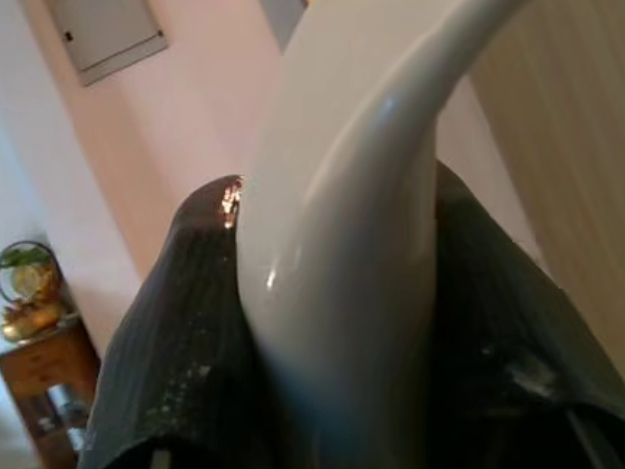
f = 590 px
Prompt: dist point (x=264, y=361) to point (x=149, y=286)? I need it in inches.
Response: 0.6 inches

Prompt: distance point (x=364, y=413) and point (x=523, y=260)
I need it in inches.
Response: 1.0 inches

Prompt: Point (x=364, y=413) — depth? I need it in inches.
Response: 2.5 inches

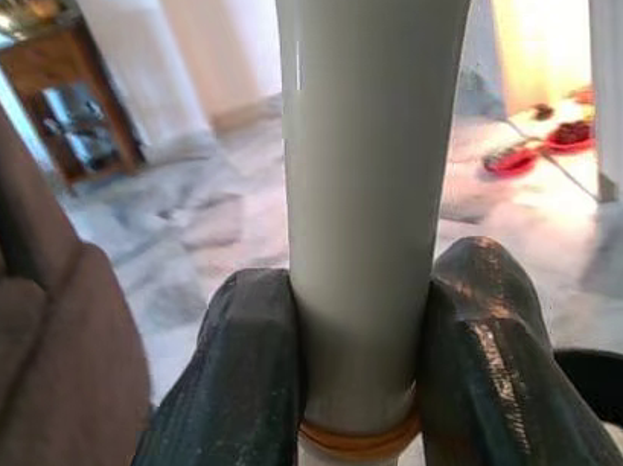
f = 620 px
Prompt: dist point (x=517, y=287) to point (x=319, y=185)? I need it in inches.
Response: 1.5 inches

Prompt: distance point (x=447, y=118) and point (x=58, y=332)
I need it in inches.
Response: 38.3 inches

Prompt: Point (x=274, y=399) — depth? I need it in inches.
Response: 2.6 inches

